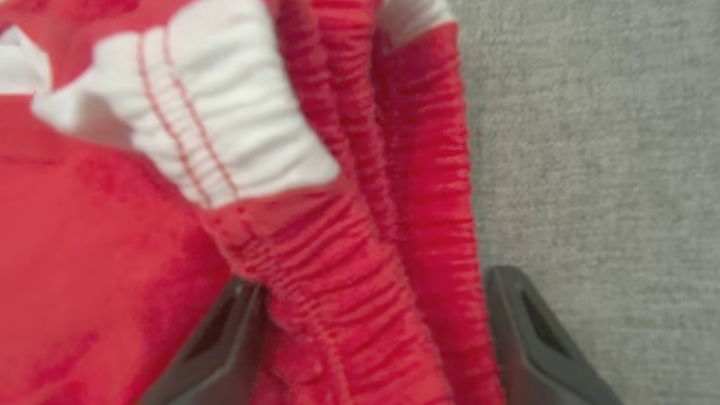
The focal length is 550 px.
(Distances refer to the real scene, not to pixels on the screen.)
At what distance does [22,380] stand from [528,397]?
0.309 feet

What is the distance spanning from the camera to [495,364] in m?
0.089

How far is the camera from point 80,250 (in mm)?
111

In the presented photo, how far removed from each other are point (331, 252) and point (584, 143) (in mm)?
51

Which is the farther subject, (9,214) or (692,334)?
(9,214)

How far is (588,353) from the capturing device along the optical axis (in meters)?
0.085

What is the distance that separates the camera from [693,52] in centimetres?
9.9

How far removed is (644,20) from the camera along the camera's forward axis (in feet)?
0.342

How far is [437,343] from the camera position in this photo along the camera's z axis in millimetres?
93

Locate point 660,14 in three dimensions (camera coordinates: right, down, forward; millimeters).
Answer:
(55, -35, 104)

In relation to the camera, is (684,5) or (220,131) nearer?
(220,131)

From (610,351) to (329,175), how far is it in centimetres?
5.2

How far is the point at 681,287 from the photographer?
0.279ft

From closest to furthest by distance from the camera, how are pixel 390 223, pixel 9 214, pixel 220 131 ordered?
pixel 220 131
pixel 390 223
pixel 9 214

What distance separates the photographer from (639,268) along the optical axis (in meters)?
0.088

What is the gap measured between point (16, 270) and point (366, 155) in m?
0.079

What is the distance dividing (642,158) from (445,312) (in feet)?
0.139

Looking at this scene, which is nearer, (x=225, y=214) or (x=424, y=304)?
(x=225, y=214)

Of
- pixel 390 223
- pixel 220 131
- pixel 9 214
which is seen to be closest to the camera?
pixel 220 131

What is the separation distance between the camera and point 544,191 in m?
0.097

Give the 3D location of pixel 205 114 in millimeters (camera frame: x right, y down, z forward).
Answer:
(-19, -11, 70)

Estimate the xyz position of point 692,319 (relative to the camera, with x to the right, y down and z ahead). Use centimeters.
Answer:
(5.1, 1.8, 8.3)

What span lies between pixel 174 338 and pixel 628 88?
94 millimetres
